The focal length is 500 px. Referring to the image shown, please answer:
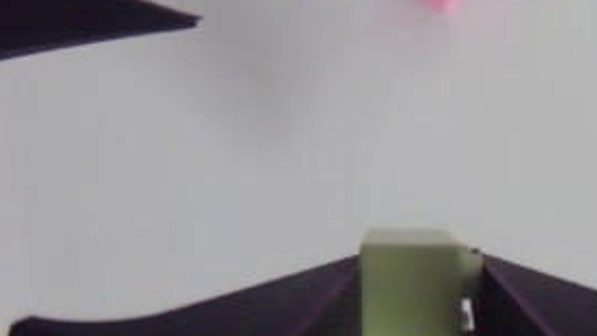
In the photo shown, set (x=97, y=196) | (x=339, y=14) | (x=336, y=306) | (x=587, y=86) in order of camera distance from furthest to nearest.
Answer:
(x=97, y=196)
(x=339, y=14)
(x=587, y=86)
(x=336, y=306)

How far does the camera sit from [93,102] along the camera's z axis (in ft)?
0.68

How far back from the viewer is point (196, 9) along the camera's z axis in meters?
0.20

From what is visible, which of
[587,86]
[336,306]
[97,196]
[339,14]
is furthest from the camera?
[97,196]

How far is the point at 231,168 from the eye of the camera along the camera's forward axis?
18.3 centimetres

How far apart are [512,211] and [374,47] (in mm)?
75

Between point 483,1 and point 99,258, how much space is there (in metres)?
0.18

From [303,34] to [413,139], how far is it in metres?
0.06

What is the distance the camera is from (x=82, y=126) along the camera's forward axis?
0.21m

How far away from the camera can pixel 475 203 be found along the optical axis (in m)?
0.16

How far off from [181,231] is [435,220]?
0.311ft

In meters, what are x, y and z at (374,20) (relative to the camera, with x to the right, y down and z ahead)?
(0.026, -0.053, 0.172)

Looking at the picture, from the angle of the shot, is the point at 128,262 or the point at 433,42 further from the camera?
the point at 128,262

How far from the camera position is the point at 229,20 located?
190 millimetres

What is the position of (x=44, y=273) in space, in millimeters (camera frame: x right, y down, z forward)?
(-121, 49, 209)

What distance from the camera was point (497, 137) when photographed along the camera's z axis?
15.6 cm

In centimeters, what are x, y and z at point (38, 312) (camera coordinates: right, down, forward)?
(-12.8, 6.9, 21.0)

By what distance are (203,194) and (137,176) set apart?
3.2cm

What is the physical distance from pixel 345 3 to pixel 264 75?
0.131 ft

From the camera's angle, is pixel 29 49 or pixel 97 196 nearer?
pixel 29 49

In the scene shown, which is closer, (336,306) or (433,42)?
(336,306)

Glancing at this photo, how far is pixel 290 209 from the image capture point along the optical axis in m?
0.17

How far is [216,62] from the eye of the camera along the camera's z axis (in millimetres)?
190
